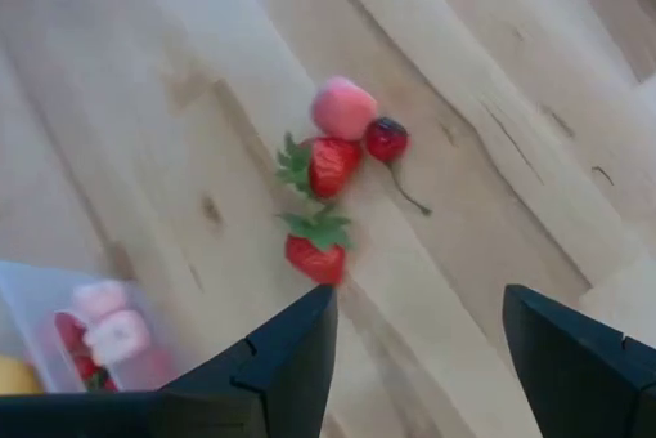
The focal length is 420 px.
If each half of the frame held a separate inventory, which half's inventory, left or right, would contain the yellow lemon seen at <9, 375>?
left
Turning the picture a quarter turn clockwise, is the yellow lemon seen at <9, 375> then below or above the leafy strawberry seen at <320, 160>?
above
